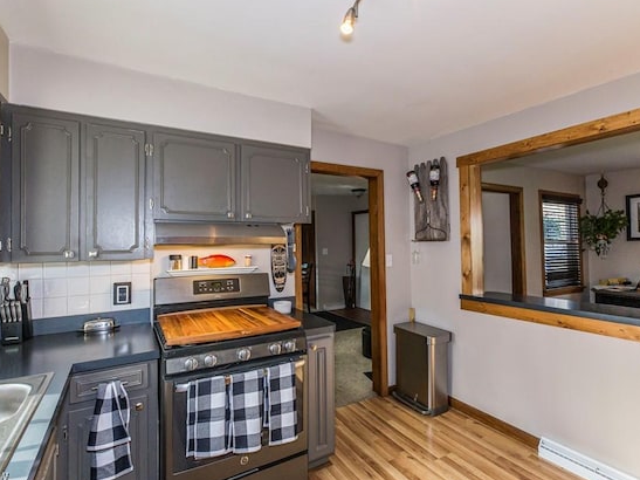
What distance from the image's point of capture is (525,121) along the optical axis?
259 cm

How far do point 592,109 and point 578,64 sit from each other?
0.41 metres

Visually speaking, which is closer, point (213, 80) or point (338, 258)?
point (213, 80)

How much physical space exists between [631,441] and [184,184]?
10.2 ft

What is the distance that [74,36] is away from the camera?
1.68 meters

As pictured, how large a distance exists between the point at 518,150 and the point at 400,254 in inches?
55.0

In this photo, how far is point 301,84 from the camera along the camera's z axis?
2.17 meters

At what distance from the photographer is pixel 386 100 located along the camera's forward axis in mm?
2417

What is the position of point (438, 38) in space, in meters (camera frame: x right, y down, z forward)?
(0.58, -0.99, 1.69)

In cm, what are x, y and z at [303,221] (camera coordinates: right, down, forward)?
(-12, -13, 249)

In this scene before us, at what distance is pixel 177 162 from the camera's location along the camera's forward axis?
209cm

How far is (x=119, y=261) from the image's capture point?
2.18 meters

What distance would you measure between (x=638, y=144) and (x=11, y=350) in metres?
5.05

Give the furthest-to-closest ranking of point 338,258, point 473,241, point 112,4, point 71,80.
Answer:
point 338,258 → point 473,241 → point 71,80 → point 112,4

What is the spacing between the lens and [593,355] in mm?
2222

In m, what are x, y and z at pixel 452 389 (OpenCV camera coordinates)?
(1.20, 1.36, 3.13)

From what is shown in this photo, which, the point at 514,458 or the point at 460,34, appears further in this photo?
the point at 514,458

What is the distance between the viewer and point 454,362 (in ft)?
10.2

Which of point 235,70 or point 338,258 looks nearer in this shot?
point 235,70

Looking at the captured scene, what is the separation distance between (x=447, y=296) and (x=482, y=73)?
191 cm

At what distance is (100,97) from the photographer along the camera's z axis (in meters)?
1.91

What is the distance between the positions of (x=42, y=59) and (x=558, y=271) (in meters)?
5.51

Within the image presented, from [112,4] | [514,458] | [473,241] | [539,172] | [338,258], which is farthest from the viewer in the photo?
[338,258]
